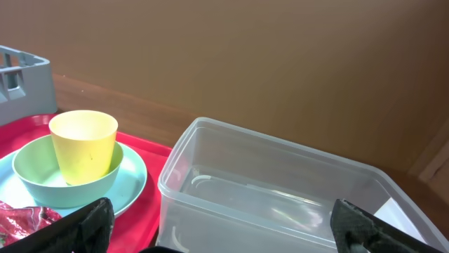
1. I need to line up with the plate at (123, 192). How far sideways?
135mm left
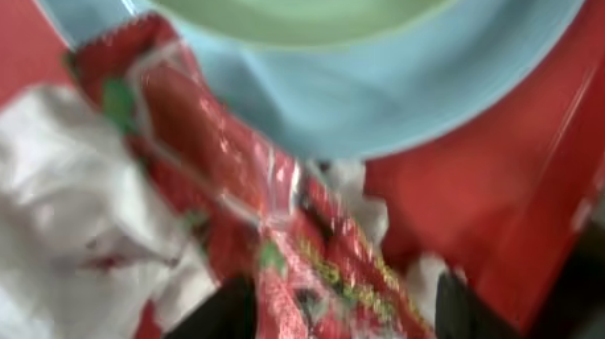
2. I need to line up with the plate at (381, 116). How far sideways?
11mm right
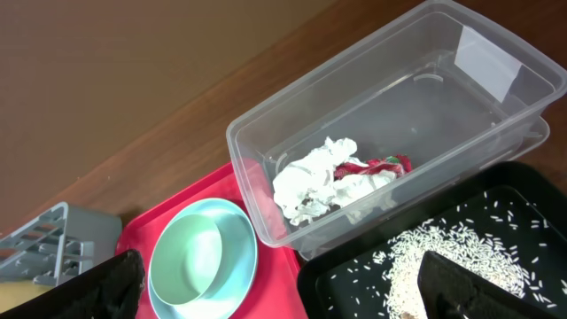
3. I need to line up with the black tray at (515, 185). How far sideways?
250mm right
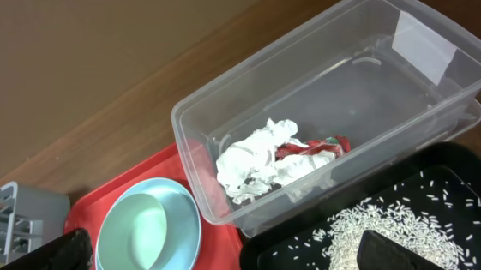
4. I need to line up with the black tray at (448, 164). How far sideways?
248mm right
